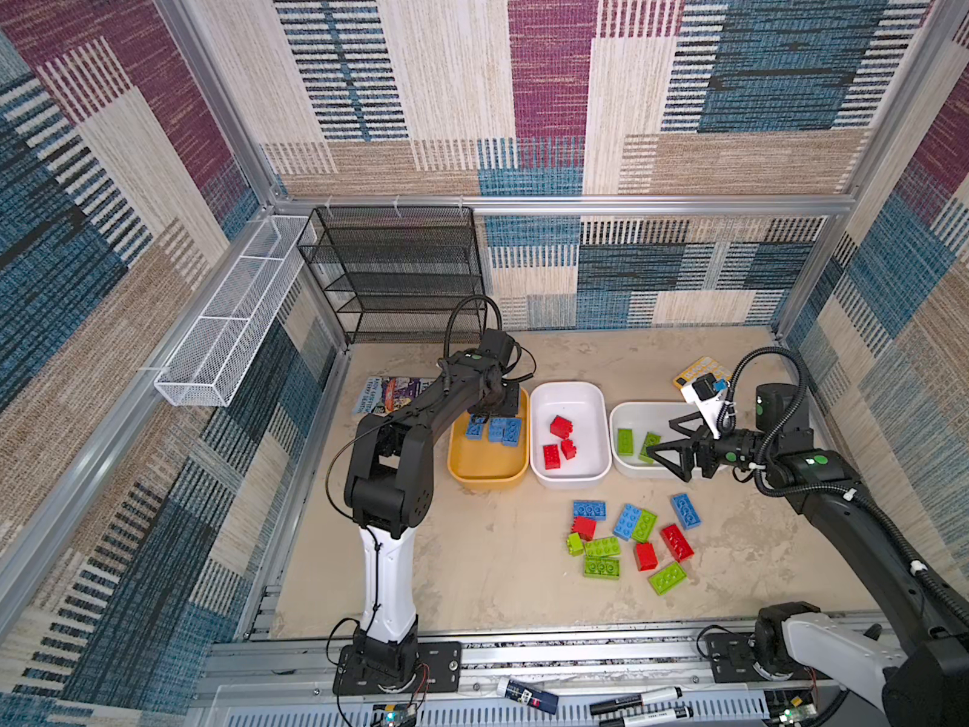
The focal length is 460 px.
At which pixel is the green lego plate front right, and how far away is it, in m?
(669, 577), 0.830 m
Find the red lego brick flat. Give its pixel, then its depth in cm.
(552, 453), 97.9 cm
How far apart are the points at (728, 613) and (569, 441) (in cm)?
43.1
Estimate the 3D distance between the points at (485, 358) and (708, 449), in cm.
37.2
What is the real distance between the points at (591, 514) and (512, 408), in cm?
25.9
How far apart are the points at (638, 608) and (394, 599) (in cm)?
42.5
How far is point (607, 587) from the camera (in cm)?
82.3
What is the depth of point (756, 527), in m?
0.899
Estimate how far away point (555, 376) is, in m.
1.154
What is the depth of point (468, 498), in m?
0.934
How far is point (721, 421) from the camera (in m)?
0.679
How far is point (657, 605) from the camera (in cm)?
80.7
